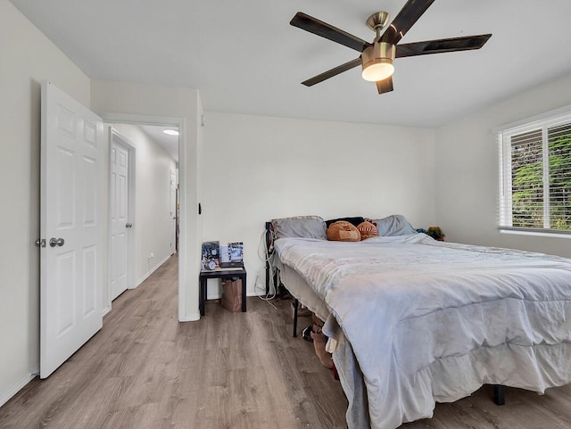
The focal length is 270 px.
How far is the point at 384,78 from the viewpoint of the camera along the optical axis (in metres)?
1.83

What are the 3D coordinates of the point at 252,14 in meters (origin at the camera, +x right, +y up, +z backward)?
(-0.21, 1.30, -1.74)

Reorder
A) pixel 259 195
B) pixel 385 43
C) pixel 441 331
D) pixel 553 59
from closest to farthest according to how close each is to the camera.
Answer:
pixel 441 331 → pixel 385 43 → pixel 553 59 → pixel 259 195

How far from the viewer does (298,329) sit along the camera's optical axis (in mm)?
2537

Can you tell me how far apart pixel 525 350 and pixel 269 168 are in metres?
2.98

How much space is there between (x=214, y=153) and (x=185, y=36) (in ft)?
5.25

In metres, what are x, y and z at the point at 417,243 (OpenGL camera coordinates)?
(1.47, -0.33, -2.98)

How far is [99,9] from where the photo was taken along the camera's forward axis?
1697mm

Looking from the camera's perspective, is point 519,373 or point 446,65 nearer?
point 519,373

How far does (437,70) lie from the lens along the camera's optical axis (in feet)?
7.95

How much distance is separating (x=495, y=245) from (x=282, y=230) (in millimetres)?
2587

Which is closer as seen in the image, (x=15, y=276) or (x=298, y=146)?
(x=15, y=276)

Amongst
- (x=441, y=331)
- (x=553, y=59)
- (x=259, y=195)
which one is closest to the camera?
(x=441, y=331)

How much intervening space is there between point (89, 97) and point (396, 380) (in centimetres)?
335

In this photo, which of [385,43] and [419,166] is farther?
[419,166]

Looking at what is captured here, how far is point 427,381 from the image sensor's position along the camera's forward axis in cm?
129

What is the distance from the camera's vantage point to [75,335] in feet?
6.89

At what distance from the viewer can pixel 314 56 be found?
2.21m

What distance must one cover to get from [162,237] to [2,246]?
13.5 feet

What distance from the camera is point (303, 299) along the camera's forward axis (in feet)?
6.71

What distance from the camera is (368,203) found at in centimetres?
394

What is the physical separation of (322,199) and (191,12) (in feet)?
8.49

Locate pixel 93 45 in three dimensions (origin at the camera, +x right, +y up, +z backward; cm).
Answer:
(-148, 130, -206)
